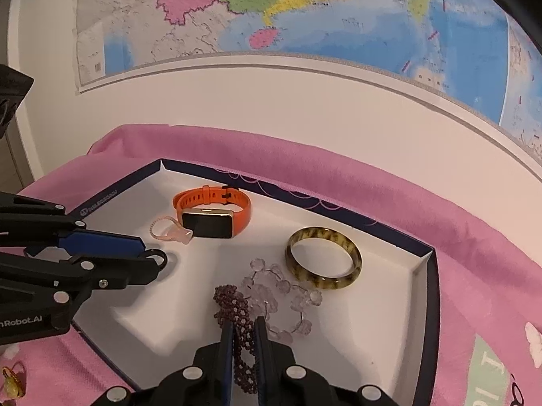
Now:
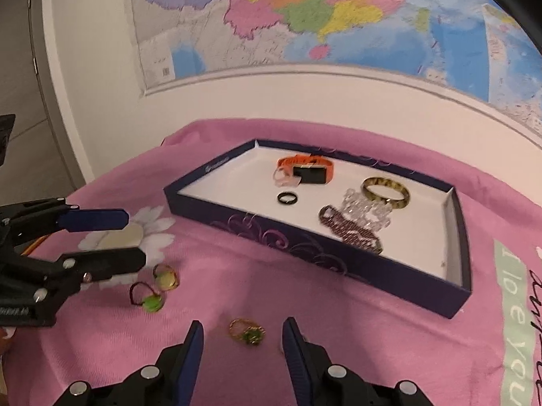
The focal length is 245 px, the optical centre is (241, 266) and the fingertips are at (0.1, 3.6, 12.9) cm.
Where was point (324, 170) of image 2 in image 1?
[229, 218]
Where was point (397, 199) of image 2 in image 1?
[336, 276]
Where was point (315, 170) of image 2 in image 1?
[215, 218]
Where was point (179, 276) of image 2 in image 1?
[24, 383]
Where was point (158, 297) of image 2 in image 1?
out of view
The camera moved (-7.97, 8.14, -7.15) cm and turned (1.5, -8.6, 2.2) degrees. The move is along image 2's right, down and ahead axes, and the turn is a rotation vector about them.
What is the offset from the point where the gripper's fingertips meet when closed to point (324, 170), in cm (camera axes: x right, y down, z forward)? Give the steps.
Match in image 1: (229, 218)
Lens distortion: too large to triangulate
Depth by eye ≈ 25.9 cm
Right of the camera ≈ 9.7 cm
Down from the camera ≈ -11.3 cm
From the fingertips = (right, down, depth) − fingertips = (9.7, -11.3, 25.9) − (0.1, 3.6, 12.9) = (9.6, -14.9, 13.0) cm
Would the fingertips close on that exact spot? no
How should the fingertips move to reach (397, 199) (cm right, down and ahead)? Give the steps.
Match in image 1: (336, 276)
Lens distortion: too large to triangulate
Depth by eye ≈ 22.0 cm
Right of the camera ≈ 17.0 cm
Down from the camera ≈ -7.3 cm
From the fingertips = (right, down, depth) − fingertips = (17.0, -7.3, 22.0) − (0.1, 3.6, 12.9) = (16.9, -10.9, 9.1) cm
Would the fingertips close on that exact spot? no
